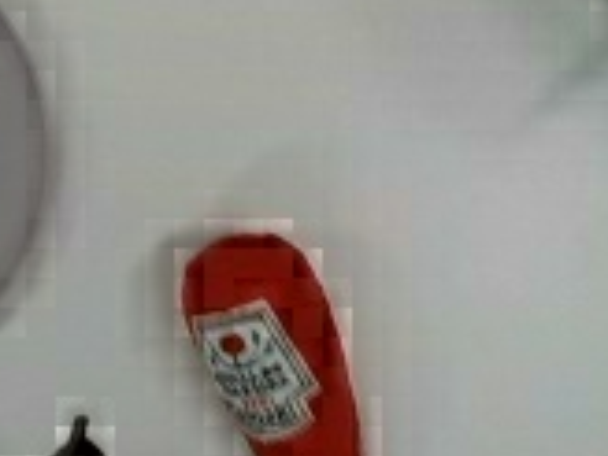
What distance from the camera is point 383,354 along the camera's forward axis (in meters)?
0.60

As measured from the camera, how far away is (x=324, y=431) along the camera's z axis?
56.4cm

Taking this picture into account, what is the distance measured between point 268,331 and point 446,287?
108 millimetres

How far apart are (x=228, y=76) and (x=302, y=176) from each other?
65 mm

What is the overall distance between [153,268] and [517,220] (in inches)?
7.56

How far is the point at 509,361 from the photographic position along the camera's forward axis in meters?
0.61

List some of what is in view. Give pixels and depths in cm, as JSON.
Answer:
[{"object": "ketchup", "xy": [279, 391], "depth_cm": 55.8}]

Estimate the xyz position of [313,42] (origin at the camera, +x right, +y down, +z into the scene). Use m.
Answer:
(0.004, -0.097, 0.606)

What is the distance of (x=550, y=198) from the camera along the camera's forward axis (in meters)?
0.62

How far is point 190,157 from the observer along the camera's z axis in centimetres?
59.3

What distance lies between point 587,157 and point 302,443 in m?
0.21

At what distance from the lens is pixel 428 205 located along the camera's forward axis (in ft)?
2.01

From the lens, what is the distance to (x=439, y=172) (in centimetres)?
61.4

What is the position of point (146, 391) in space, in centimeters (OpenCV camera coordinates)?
(-8.0, 8.4, 57.8)

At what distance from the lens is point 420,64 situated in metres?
0.61
